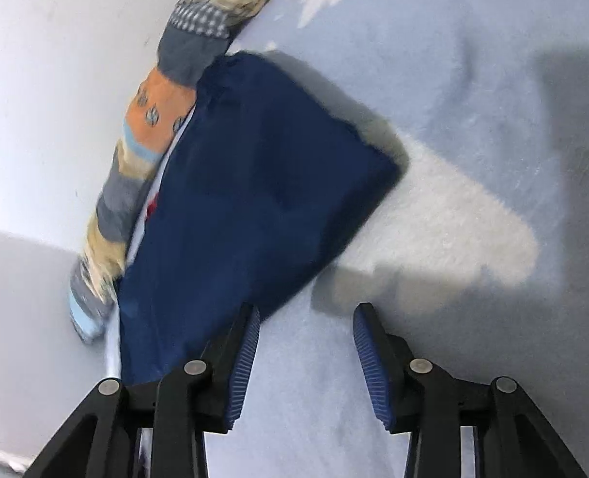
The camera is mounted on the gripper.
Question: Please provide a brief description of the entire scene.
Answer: A dark navy fabric item lies on a grey-blue covering with pale markings. A long, multicoloured padded roll runs along the far side, beside a white wall. The two dark fingers of a gripper are visible at the bottom of the view.

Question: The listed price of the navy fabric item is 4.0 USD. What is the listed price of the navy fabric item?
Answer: 4.0 USD

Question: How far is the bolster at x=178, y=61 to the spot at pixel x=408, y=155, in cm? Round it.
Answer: 52 cm

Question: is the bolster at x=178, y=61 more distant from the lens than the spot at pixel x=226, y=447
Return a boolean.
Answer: true

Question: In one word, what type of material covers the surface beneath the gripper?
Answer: Fabric

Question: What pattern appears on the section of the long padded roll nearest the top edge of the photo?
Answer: A small check pattern

